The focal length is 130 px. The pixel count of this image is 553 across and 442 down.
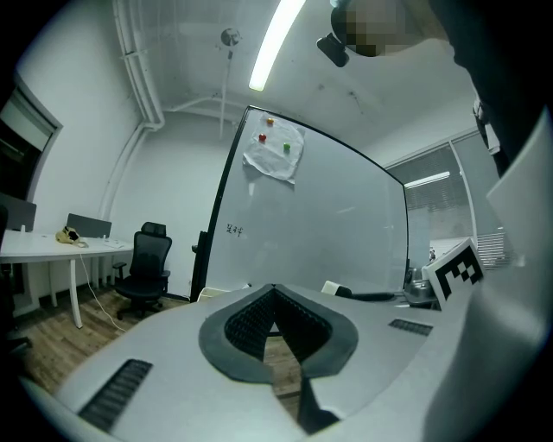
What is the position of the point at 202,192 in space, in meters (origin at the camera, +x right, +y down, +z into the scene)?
(-1.175, -0.473, 1.922)

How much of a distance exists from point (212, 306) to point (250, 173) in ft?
1.373

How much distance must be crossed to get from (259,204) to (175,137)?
2680 mm

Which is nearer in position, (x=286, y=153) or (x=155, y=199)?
(x=286, y=153)

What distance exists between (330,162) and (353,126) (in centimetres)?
268.3

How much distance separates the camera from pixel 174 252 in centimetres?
168.0

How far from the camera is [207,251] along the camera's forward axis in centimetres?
35.3

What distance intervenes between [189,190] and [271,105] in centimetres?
215.5

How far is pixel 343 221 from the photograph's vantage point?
0.518m

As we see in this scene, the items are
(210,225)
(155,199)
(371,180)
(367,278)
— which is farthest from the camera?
(155,199)

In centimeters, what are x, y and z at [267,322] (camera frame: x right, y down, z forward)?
(-0.6, 8.0, 8.7)

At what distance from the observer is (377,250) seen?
0.573m

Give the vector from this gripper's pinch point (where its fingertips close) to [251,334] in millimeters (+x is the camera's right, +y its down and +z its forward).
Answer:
(-23, 21, -41)

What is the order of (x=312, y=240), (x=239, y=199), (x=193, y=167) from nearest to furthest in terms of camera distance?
(x=239, y=199) → (x=312, y=240) → (x=193, y=167)

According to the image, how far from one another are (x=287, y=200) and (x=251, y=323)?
0.408 metres

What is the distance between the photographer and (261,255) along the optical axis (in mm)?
401

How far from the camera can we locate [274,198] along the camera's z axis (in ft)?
1.437

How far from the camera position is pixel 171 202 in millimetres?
1725

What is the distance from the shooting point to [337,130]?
2.335 metres

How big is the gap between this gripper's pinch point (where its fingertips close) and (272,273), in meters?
0.315

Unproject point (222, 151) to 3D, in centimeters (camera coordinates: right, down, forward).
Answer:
(-95.5, -126.5, 209.7)

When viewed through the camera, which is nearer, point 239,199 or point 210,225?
point 210,225

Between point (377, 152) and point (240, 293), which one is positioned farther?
point (377, 152)

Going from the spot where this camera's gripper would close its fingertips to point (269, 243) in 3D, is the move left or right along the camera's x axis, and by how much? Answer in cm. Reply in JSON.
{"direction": "left", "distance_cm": 2.8}

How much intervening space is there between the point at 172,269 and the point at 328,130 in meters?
3.957

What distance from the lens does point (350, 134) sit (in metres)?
2.194

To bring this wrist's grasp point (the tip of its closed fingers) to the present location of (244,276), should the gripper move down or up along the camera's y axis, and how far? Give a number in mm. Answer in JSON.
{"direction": "down", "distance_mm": 118}
